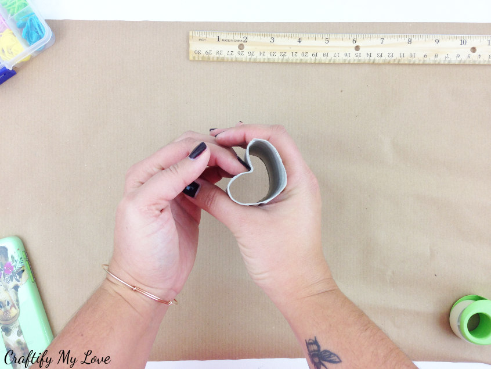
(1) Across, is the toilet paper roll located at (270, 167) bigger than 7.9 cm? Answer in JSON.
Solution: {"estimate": false}
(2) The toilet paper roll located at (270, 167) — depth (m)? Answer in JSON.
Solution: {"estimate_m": 0.309}
